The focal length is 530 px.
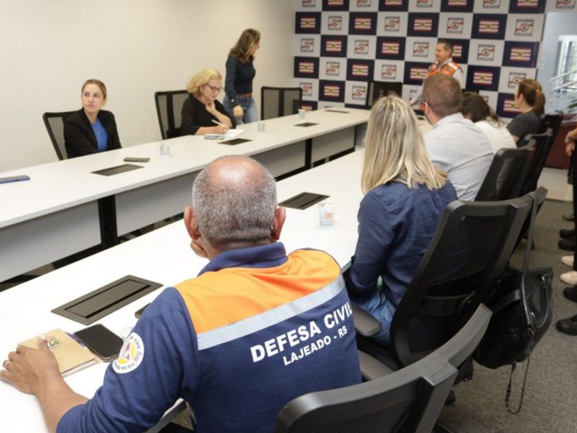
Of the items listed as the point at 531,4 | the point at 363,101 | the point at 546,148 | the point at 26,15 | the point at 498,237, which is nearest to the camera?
the point at 498,237

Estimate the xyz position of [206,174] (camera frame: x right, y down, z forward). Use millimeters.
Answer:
(-161, -81, 1046)

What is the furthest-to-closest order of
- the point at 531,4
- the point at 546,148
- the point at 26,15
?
the point at 531,4, the point at 26,15, the point at 546,148

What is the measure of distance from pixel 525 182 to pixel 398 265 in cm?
173

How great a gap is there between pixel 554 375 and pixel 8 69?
14.1ft

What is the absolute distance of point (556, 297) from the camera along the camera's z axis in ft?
10.4

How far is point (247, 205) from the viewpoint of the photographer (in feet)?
3.28

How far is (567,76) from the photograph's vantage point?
863 centimetres

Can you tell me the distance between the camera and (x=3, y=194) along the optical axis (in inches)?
98.1

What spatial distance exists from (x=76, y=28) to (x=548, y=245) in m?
4.32

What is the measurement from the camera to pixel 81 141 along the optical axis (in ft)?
11.6

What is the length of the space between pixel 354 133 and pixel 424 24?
2.19 m

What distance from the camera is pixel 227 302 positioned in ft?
2.88

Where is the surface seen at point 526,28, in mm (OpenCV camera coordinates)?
(2777, -2194, 6230)

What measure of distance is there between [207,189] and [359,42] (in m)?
6.81

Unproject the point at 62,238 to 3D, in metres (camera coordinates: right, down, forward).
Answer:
(-1.08, 0.10, 2.56)

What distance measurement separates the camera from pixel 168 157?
3419mm

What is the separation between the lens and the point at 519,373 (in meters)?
2.40

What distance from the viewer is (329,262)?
1.07m

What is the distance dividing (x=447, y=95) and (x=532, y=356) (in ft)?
4.35

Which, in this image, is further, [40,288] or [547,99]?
[547,99]

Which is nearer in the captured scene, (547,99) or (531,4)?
(531,4)
